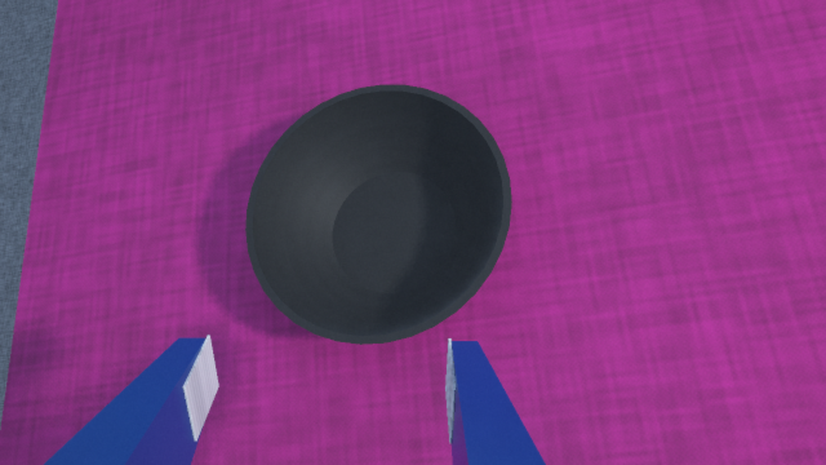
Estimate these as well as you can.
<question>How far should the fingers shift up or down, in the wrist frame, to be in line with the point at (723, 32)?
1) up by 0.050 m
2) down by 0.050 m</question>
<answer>1</answer>
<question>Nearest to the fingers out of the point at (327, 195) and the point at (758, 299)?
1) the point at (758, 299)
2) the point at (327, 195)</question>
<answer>2</answer>
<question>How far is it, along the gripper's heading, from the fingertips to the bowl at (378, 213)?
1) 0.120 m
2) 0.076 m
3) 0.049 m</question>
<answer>1</answer>
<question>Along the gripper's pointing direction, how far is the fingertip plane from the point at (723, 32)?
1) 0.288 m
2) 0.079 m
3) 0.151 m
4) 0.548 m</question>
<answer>3</answer>
